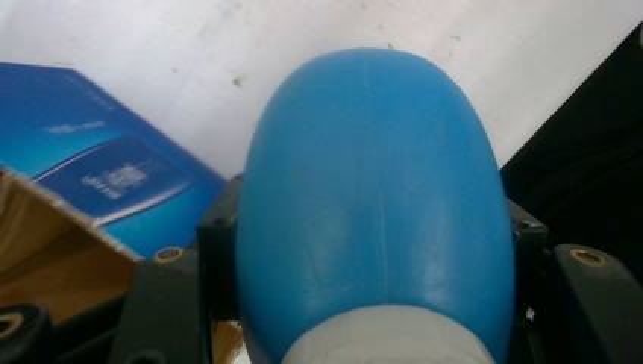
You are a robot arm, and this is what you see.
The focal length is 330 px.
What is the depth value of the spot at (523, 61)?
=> Roughly 11.9 in from the viewpoint.
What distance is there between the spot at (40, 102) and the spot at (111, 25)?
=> Close to 4.2 in.
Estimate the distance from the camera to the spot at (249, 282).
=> I'd say 2.7 in.
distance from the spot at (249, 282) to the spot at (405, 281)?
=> 1.3 in or so.
